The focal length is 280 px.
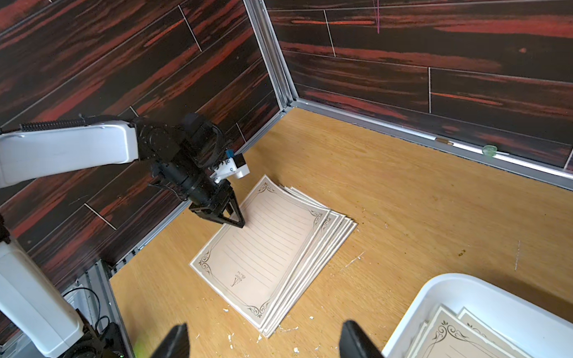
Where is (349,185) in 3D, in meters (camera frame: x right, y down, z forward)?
(0.135, 0.012, 0.631)

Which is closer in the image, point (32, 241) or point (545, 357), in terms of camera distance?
point (545, 357)

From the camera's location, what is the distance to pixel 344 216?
22.83 inches

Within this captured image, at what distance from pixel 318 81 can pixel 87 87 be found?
57.7 centimetres

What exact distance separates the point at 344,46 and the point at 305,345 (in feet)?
1.898

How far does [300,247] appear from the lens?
565mm

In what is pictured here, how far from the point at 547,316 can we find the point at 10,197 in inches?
35.50

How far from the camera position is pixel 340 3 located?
23.21 inches

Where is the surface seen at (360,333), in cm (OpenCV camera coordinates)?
(2.2, 4.4, 8.9)

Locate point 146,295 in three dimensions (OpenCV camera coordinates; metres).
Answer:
(-0.320, 0.248, 0.600)

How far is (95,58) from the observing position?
0.557 metres

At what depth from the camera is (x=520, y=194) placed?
0.509 metres

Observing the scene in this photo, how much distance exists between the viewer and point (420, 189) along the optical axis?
57.0cm

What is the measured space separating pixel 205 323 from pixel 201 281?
8.6 centimetres

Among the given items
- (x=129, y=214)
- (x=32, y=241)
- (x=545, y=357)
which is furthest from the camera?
(x=129, y=214)

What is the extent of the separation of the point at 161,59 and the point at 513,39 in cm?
67.1

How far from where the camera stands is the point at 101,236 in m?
0.698

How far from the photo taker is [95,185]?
0.645m

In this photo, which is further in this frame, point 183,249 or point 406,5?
point 183,249

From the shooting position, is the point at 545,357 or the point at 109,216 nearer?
the point at 545,357

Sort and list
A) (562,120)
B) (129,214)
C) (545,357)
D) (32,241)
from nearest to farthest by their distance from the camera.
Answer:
(545,357), (562,120), (32,241), (129,214)

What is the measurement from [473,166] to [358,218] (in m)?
0.231

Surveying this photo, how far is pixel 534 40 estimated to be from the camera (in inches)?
16.63
